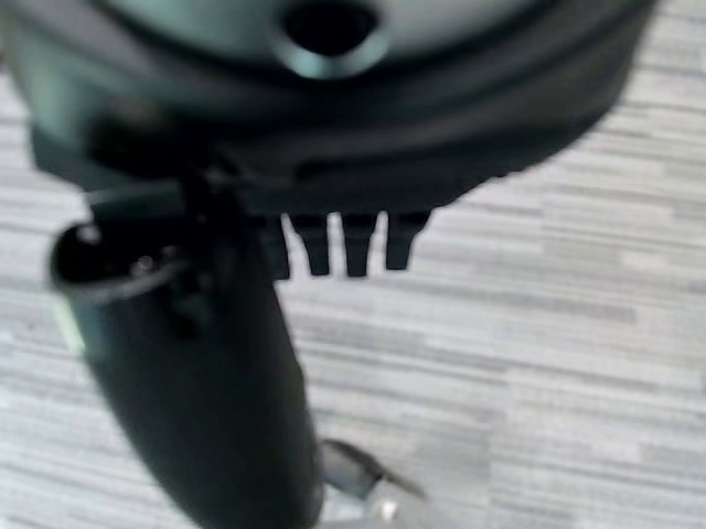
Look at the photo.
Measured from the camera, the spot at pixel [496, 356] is 24 inches away.
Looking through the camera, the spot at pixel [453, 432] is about 23 inches away.
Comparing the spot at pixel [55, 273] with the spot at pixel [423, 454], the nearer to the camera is the spot at pixel [55, 273].
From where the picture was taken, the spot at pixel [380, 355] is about 24 inches away.
